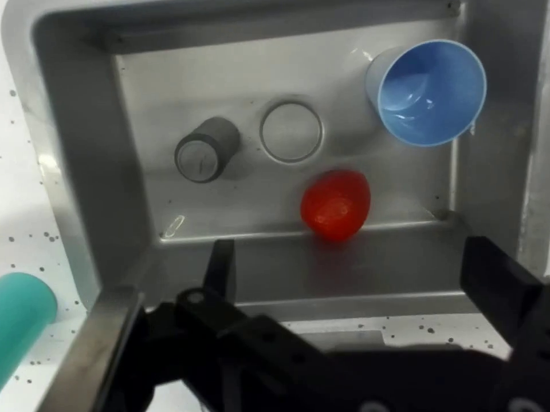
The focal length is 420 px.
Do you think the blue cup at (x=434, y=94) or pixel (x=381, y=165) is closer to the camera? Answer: The nearer one is the blue cup at (x=434, y=94).
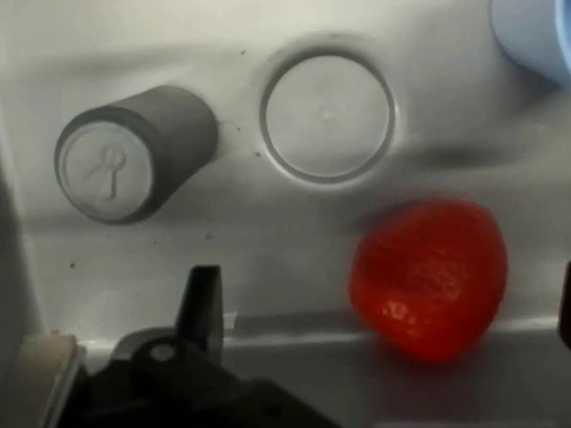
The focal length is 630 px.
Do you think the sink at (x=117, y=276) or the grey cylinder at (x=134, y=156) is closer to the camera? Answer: The nearer one is the grey cylinder.
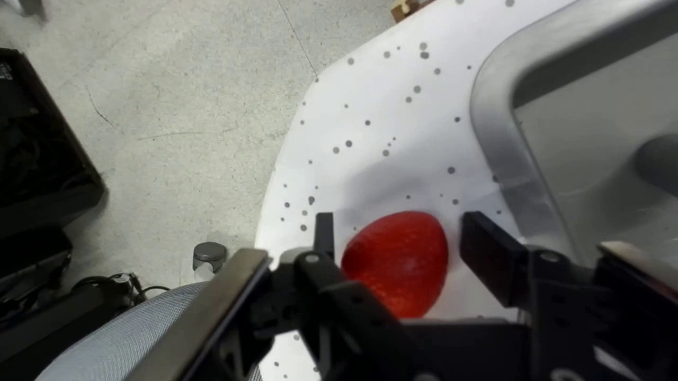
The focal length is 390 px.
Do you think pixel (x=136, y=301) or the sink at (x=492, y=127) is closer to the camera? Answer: The nearer one is the sink at (x=492, y=127).
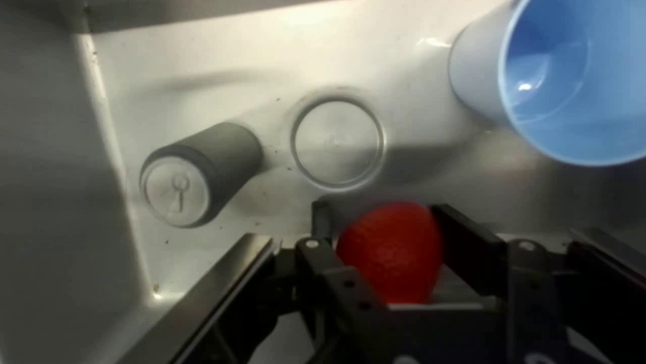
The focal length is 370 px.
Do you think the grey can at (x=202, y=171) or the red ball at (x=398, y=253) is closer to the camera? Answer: The nearer one is the grey can.
